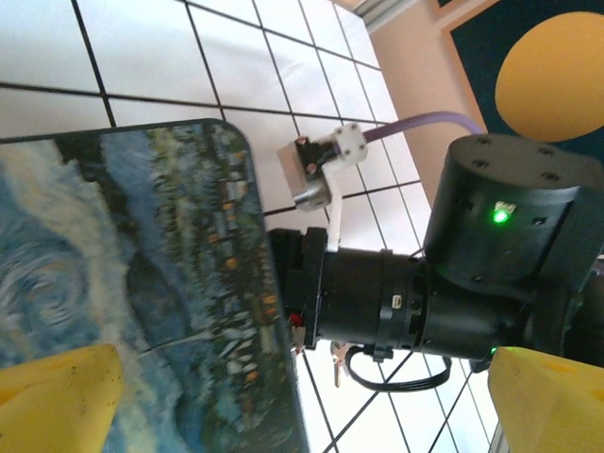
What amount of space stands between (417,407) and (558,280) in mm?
313

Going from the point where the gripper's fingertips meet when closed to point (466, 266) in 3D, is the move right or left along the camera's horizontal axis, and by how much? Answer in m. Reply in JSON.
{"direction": "right", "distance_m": 0.075}

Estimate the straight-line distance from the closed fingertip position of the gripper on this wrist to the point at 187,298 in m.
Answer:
0.053

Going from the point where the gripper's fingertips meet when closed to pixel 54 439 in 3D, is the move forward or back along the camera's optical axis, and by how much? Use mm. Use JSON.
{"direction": "back", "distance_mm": 23}

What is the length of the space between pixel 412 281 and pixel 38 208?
0.551ft

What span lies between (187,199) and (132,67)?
0.636 ft

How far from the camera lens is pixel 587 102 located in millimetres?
532

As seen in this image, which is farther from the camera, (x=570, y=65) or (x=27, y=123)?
(x=570, y=65)

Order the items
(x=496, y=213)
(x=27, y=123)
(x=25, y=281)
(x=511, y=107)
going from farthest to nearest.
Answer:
(x=511, y=107) > (x=27, y=123) > (x=496, y=213) > (x=25, y=281)

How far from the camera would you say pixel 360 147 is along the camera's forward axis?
22.3 centimetres

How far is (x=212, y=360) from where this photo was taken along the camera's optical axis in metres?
0.128

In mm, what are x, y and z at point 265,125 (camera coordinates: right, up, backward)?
(-33, 99, -361)

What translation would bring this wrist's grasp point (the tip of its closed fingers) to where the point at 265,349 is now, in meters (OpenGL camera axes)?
(-0.014, -0.009, -0.039)

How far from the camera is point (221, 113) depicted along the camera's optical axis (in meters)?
0.321

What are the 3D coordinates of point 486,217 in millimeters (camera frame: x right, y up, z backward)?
(77, 5, -154)

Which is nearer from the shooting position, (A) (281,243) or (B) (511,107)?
(A) (281,243)

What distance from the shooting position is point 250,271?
0.133 meters

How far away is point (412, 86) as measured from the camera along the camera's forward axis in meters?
0.667

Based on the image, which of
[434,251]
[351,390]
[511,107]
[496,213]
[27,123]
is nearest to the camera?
[496,213]

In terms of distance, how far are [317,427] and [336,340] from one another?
135mm

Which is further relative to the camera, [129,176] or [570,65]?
[570,65]

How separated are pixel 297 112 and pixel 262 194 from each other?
128mm

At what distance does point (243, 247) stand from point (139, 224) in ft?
0.116

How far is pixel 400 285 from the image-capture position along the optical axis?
197 millimetres

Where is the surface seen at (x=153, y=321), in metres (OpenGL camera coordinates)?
(-0.049, -0.031, -0.123)

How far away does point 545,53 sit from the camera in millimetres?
553

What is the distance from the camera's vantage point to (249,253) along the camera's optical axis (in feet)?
0.435
